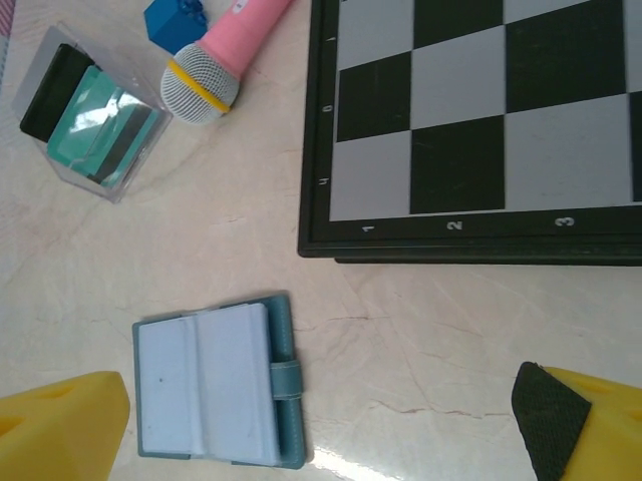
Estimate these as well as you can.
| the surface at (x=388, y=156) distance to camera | 7.3 inches |
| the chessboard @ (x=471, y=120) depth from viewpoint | 6.5 inches |
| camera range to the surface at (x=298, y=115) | 10.6 inches |
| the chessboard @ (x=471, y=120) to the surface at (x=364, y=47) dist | 2.8 inches |
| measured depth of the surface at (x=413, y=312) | 8.3 inches |
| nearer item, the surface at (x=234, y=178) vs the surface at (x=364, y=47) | The surface at (x=364, y=47) |
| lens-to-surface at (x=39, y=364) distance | 16.5 inches |
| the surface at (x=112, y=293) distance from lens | 14.3 inches |
